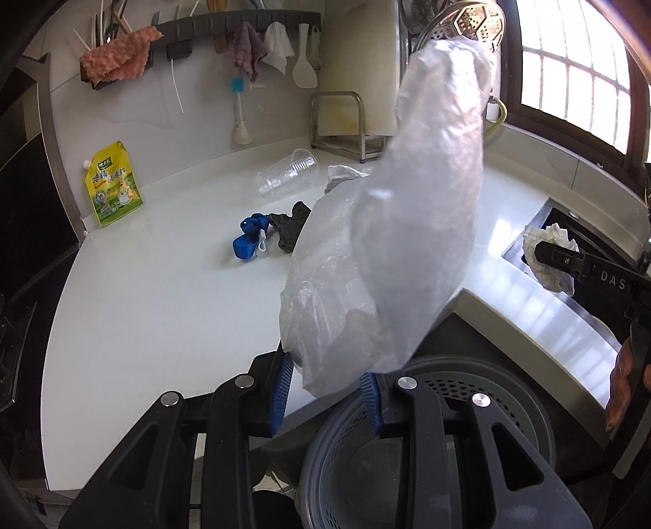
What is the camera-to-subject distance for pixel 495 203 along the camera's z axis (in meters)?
0.379

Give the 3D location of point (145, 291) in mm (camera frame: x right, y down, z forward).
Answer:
(-216, 22, 241)

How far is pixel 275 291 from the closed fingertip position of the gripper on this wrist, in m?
0.115

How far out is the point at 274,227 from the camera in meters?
0.295

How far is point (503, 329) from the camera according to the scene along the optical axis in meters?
0.195

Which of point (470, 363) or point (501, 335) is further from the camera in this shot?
point (470, 363)

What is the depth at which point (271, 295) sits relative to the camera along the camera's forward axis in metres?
0.230

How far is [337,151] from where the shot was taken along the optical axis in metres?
0.587

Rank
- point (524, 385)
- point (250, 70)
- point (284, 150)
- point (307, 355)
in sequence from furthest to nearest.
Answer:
1. point (284, 150)
2. point (250, 70)
3. point (524, 385)
4. point (307, 355)

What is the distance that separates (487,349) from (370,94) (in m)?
0.505

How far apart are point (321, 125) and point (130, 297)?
0.605 metres

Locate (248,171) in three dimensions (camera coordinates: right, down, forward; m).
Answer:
(-0.184, -0.240, 0.538)

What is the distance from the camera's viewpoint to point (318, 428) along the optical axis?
197 mm

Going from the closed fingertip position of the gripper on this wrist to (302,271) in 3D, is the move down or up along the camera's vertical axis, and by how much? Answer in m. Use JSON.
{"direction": "up", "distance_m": 0.035}

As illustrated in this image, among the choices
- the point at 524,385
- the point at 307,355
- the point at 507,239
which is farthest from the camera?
the point at 507,239

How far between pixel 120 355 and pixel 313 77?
68.8 centimetres

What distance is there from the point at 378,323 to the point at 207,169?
613 millimetres

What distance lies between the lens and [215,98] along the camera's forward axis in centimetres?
45.1

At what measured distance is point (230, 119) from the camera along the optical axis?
506 millimetres

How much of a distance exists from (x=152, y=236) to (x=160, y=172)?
0.255m

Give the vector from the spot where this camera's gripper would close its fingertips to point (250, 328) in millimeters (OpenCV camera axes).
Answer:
(-63, 13, 71)

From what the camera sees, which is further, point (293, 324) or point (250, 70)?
point (250, 70)

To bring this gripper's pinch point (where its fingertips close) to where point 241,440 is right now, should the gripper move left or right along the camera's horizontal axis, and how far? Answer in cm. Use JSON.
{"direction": "left", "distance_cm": 2.2}

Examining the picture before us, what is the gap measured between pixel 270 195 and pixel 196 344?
0.886ft

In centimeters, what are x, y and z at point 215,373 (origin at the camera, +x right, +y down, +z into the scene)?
(-8.6, 7.8, 16.8)

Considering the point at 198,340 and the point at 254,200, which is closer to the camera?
the point at 198,340

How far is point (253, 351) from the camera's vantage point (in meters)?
0.184
